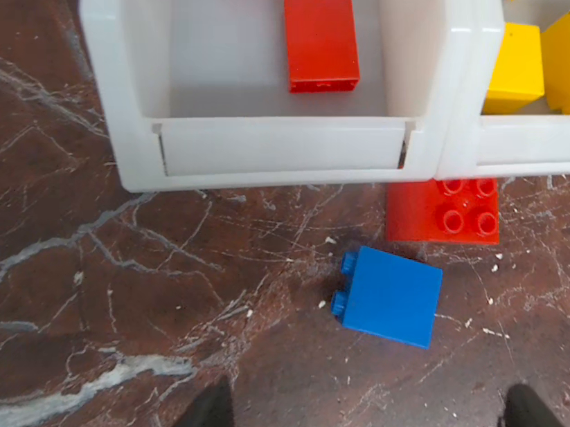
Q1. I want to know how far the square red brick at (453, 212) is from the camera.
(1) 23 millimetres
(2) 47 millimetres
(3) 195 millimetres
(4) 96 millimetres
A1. 3

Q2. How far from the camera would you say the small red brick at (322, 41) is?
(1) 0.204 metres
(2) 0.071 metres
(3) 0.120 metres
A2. 1

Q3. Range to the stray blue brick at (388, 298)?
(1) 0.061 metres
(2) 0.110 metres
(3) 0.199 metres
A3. 3

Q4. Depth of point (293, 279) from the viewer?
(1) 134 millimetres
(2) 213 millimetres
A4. 2

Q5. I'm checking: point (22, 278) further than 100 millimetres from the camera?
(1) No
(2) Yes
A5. 2

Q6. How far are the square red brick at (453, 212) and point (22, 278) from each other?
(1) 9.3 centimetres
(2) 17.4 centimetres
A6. 2

